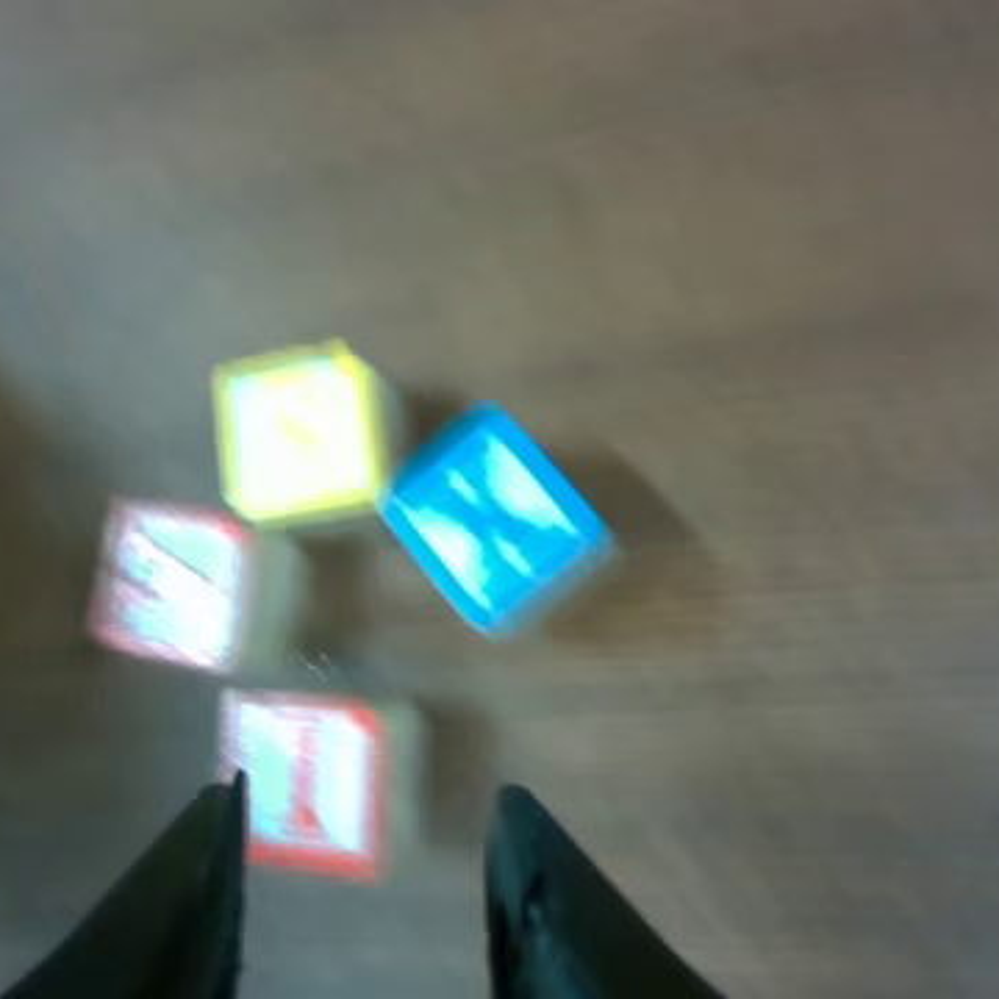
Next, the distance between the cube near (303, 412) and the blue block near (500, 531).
45 millimeters

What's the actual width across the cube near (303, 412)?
36 millimeters

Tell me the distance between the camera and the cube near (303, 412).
175 millimeters

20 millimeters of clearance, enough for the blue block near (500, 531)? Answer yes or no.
No

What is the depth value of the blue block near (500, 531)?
160 millimeters

